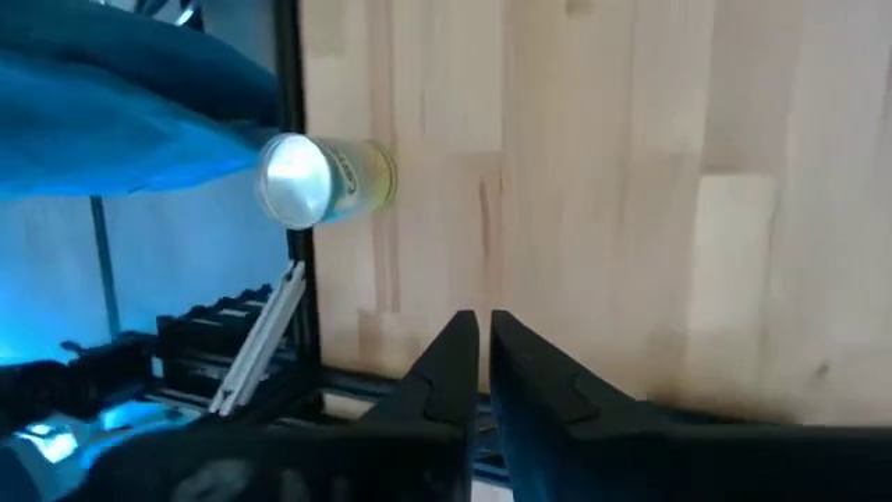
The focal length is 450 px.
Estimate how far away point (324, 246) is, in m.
0.44
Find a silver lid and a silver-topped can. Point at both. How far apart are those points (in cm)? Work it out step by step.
Silver lid: pixel (296, 173), depth ≈ 31.5 cm
Silver-topped can: pixel (326, 179), depth ≈ 30.6 cm
Gap in the image plane ≈ 2.5 cm
Depth gap = 31.5 − 30.6 = 0.9 cm
Distance = √(gap in the image plane² + depth gap²) = √(2.5² + 0.9²) = 2.7 cm
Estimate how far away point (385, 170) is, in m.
0.38
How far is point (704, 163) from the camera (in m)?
0.30
